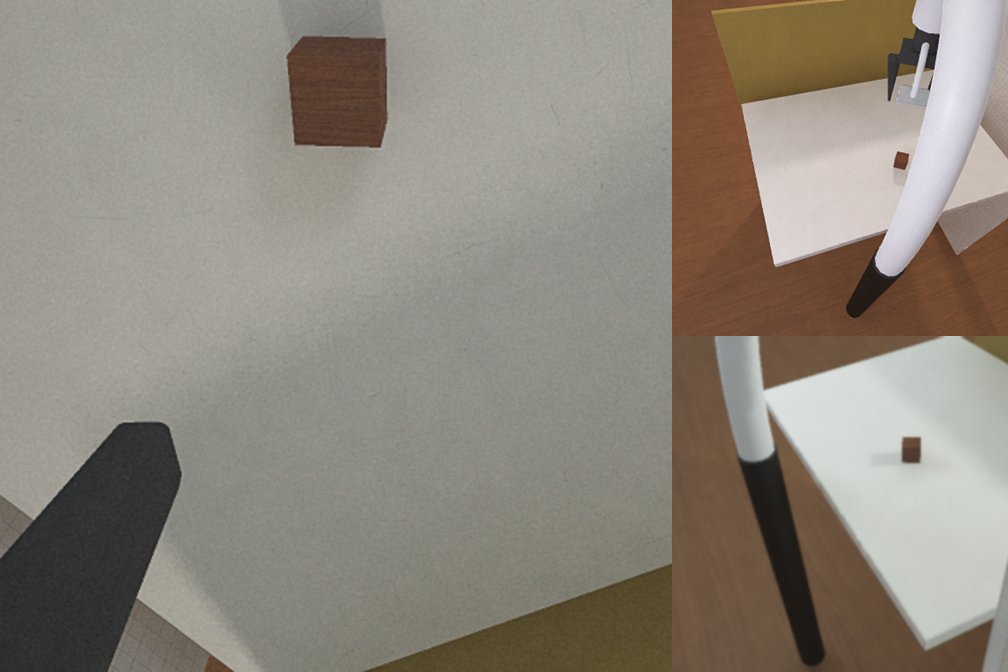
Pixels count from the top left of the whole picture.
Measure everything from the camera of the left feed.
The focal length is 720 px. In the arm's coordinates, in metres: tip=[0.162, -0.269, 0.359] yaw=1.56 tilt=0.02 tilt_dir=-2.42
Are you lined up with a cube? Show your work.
Cube: pixel (339, 91)
Going straight down, the gripper lands at: (447, 44)
Offset right in the picture ≈ -0.047 m
Offset up in the picture ≈ -0.012 m
Picture right, in the arm's axes = (cos(yaw), sin(yaw)) = (cos(1.56), sin(1.56)) = (0.011, 1.000)
Picture up, in the arm's axes = (-sin(yaw), cos(yaw)) = (-1.000, 0.011)
Move = offset right × picture right + offset up × picture up = -0.047 × (0.011, 1.000) + (-0.012) × (-1.000, 0.011) = (0.011, -0.047) m
Target = tip + move = (0.162, -0.269) + (0.011, -0.047) = (0.173, -0.316) m
Distance to move = √(0.011² + (-0.047)²) = 0.048 m
Lined up (within 0.02 m)? 0.048 ≥ 0.02, so no
